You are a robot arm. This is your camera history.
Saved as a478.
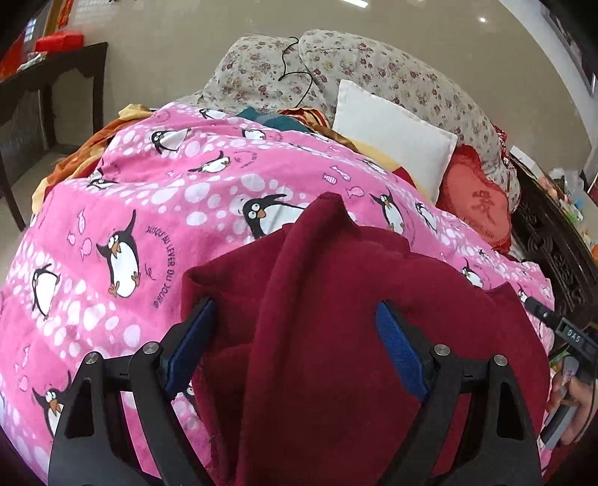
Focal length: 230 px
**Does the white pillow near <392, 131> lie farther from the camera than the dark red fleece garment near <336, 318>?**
yes

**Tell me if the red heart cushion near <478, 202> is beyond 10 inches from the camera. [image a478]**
yes

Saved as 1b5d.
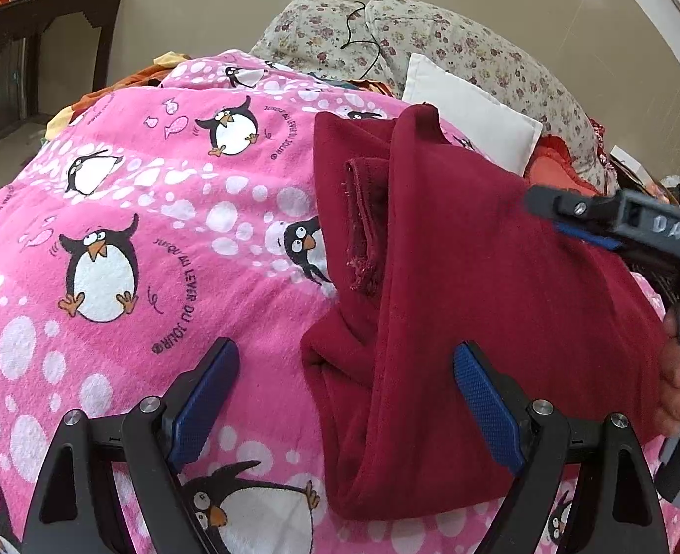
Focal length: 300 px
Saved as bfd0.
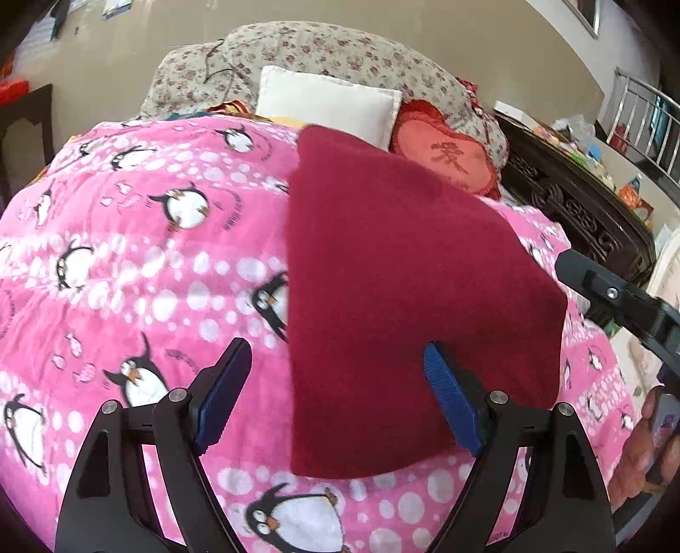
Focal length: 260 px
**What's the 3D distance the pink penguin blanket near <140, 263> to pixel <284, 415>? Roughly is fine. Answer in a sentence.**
Measured point to point, the pink penguin blanket near <140, 263> and pixel <284, 415> are 5 inches apart.

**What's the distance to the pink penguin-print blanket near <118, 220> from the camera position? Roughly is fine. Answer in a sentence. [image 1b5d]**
The camera sees the pink penguin-print blanket near <118, 220> at a depth of 5 inches.

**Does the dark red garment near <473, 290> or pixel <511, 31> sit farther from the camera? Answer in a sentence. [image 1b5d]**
For the dark red garment near <473, 290> versus pixel <511, 31>, the deeper object is pixel <511, 31>.

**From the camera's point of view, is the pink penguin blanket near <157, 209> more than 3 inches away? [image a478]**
yes

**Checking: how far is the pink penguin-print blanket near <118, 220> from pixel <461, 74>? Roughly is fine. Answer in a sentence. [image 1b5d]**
A straight line from the pink penguin-print blanket near <118, 220> to pixel <461, 74> would be 33 inches long.

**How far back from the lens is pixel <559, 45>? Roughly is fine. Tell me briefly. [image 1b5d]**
Measured from the camera, pixel <559, 45> is 26 inches away.

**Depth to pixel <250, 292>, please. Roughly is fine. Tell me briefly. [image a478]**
The range from the camera to pixel <250, 292> is 5 inches.

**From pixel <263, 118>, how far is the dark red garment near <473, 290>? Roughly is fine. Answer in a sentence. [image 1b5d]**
The Euclidean distance from pixel <263, 118> to the dark red garment near <473, 290> measures 7 inches.

